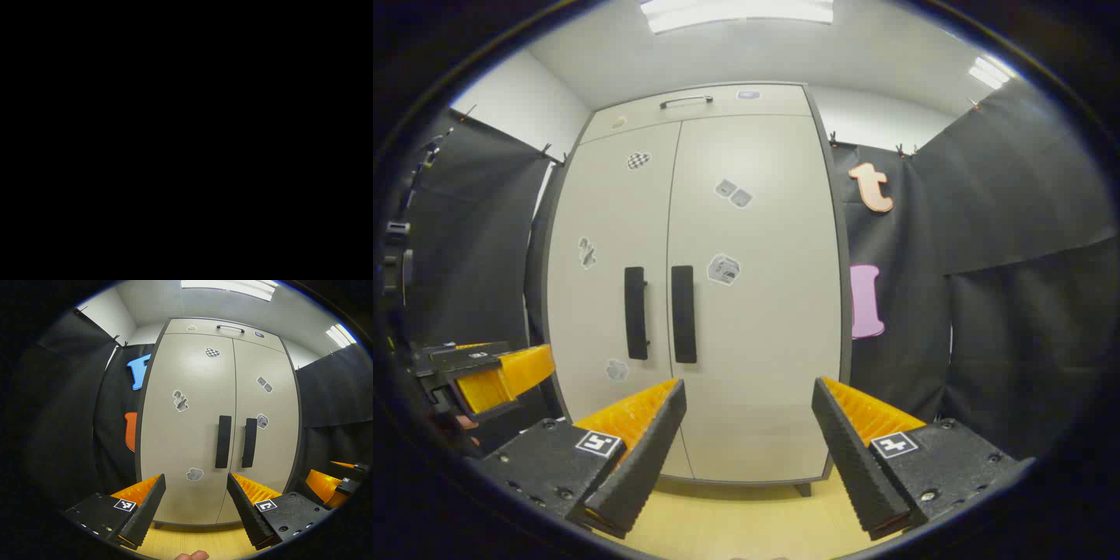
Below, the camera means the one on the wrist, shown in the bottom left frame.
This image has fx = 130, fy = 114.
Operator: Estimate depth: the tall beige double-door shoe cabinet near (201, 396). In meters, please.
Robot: 0.307 m
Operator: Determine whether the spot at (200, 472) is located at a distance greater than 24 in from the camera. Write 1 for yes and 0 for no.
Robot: 0
